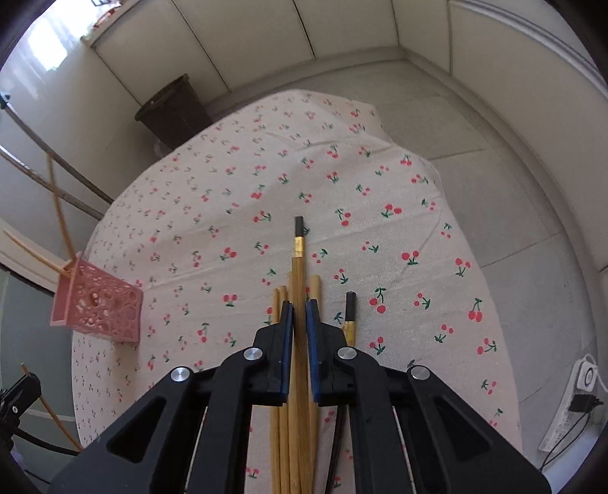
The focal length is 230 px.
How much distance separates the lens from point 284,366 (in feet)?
0.234

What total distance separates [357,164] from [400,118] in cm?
55.0

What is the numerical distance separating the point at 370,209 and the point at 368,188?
0.023 meters

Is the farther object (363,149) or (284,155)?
(284,155)

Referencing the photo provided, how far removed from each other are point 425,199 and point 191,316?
0.239 meters

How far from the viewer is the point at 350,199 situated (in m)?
0.203

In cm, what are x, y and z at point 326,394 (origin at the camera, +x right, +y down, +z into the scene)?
(0.7, 4.4, 6.0)

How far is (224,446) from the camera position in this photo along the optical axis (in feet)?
0.124

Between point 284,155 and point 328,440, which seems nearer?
point 328,440

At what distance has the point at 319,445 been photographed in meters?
0.121

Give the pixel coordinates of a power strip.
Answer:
[570,414]

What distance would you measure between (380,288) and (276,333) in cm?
9.8

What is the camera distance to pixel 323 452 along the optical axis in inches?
4.61

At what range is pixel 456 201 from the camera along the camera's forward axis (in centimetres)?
43.7

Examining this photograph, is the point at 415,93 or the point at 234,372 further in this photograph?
the point at 415,93

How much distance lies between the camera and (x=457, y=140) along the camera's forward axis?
1.659 feet

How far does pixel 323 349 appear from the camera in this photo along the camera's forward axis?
78 millimetres

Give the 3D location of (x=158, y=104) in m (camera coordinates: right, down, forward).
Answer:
(-0.486, -0.484, 0.570)

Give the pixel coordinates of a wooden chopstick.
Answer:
(298,281)
